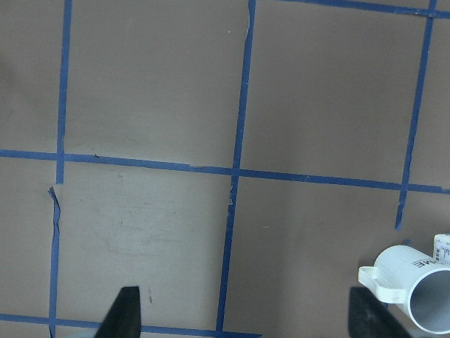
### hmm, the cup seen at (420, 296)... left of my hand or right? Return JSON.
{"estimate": "right"}

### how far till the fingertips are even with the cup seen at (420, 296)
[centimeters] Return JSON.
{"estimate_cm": 29.4}

